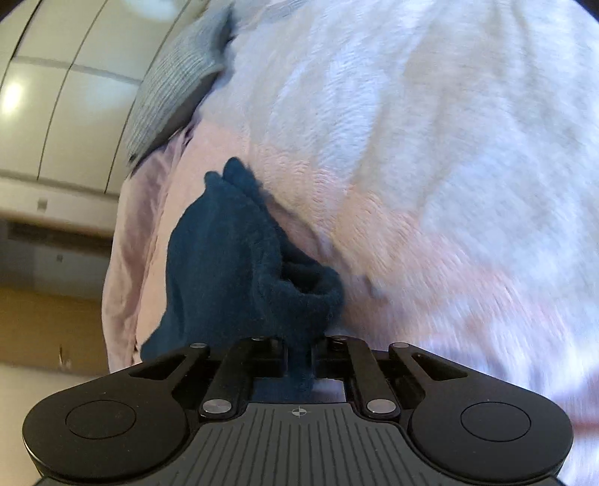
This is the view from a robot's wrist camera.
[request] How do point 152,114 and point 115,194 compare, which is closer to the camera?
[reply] It looks like point 152,114 is nearer.
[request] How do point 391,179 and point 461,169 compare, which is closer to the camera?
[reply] It looks like point 461,169 is nearer.
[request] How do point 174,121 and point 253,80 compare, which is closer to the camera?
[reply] It looks like point 253,80 is nearer.
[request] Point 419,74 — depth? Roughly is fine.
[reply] It's 12 cm away.
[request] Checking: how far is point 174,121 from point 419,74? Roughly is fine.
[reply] Approximately 50 cm.
